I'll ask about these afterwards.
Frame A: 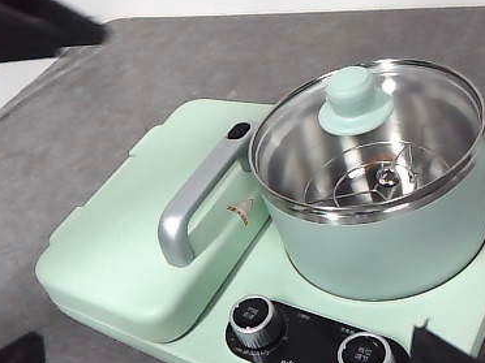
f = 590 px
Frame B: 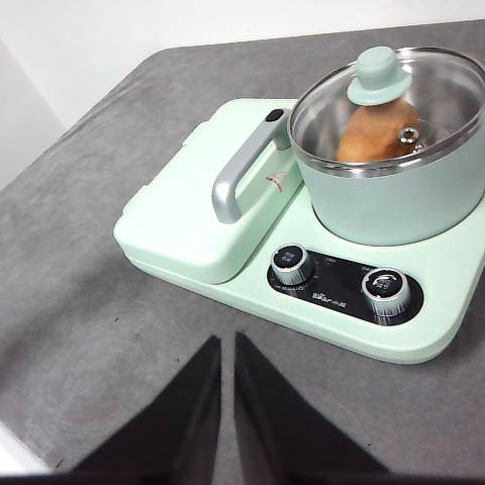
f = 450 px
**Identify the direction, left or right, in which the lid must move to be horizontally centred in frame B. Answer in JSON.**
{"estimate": "left"}

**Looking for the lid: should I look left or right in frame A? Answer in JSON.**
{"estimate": "right"}

